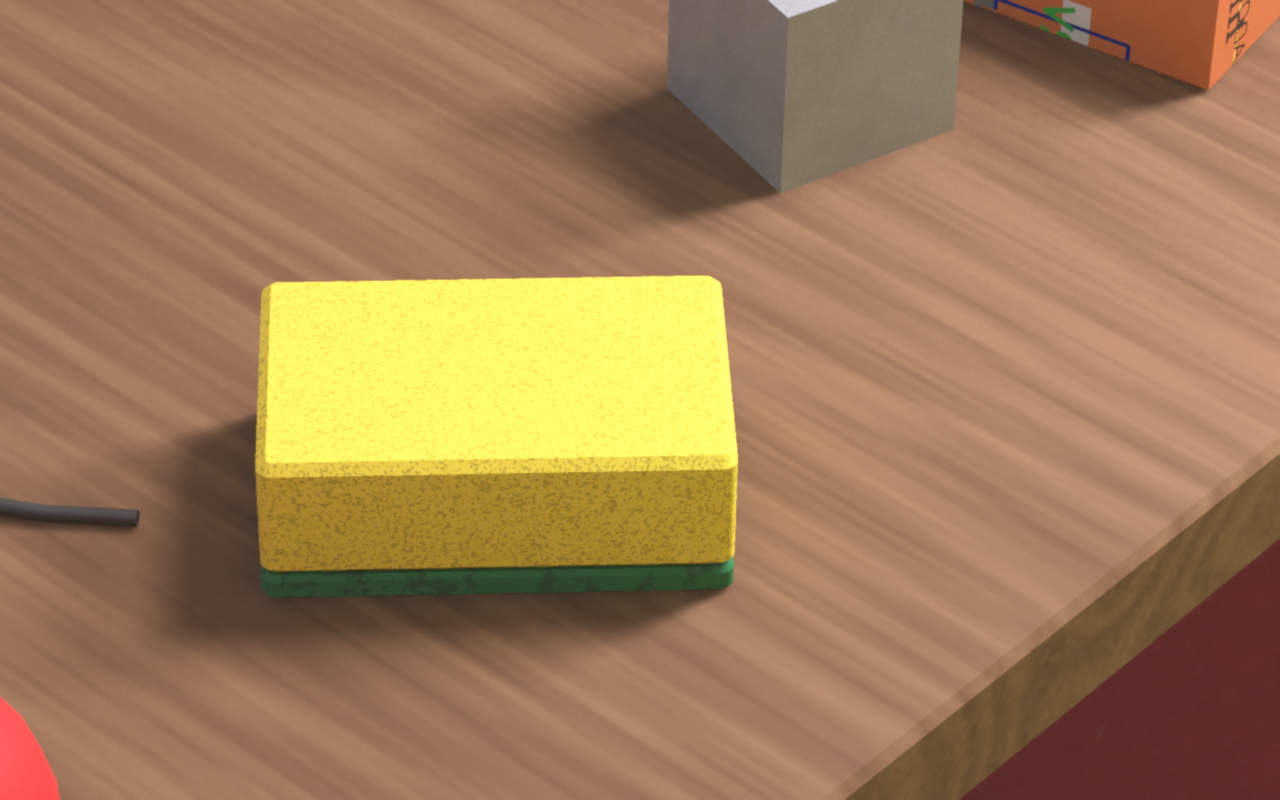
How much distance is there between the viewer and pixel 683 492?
848 mm

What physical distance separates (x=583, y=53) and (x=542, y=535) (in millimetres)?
186

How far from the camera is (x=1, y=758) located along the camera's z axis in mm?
746

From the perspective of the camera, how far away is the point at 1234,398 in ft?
2.999

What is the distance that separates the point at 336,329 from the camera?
0.873m

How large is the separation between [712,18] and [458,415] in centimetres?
15.2

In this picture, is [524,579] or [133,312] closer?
[524,579]

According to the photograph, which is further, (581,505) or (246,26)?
(246,26)

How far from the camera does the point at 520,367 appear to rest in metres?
0.865

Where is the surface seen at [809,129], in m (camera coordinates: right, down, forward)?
(0.037, -0.059, 0.960)

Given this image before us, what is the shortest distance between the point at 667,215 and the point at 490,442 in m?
0.128

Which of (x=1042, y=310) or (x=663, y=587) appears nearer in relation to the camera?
(x=663, y=587)

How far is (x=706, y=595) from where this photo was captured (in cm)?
86.4

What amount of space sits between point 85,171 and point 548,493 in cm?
17.5

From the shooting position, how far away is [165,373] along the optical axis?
3.003 feet

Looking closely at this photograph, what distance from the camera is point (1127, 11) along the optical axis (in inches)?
39.33

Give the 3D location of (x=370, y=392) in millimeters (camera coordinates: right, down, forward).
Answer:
(-52, -1, 858)

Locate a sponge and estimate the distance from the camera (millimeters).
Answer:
(494, 437), 848 millimeters
